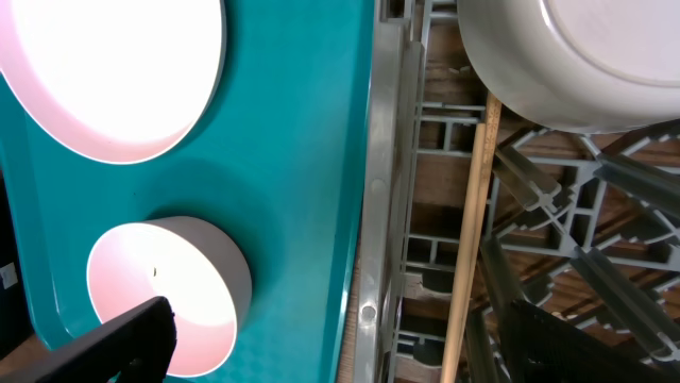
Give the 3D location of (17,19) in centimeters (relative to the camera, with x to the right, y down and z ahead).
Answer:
(-23.3, -12.4, 25.0)

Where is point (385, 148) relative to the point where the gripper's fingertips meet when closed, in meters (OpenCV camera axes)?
(0.017, -0.049, 0.023)

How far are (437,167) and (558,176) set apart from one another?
66 mm

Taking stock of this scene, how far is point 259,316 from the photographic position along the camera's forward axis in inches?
10.96

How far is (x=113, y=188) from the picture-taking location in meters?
0.28

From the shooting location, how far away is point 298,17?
0.21 m

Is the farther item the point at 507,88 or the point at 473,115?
the point at 473,115

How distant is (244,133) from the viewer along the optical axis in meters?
0.24

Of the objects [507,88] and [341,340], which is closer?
[507,88]

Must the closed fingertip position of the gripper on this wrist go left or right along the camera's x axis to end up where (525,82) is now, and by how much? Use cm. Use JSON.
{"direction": "right", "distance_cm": 6.8}

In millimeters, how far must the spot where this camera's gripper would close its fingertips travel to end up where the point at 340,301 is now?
162

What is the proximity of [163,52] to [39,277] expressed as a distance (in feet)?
0.83

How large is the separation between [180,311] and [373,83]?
10.66 inches

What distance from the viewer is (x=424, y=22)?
0.18 m

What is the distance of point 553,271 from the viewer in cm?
19.6

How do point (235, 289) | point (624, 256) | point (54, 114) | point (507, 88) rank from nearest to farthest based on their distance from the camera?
point (507, 88) < point (624, 256) < point (235, 289) < point (54, 114)

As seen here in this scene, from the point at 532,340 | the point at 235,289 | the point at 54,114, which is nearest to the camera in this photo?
the point at 532,340

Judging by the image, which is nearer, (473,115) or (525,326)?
(525,326)

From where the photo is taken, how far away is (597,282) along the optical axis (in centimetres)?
16.6

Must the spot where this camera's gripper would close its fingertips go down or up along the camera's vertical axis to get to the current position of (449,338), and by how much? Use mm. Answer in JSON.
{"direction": "down", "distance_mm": 53}

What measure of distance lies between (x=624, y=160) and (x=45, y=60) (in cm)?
37.9

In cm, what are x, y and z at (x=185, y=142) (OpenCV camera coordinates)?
(-11.1, -3.5, 25.2)

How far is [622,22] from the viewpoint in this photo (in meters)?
0.10

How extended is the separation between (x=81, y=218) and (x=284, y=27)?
244 mm

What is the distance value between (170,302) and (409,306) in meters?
0.20

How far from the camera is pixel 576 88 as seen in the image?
108 mm

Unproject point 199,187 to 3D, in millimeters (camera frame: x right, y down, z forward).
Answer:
(-104, -2, 260)
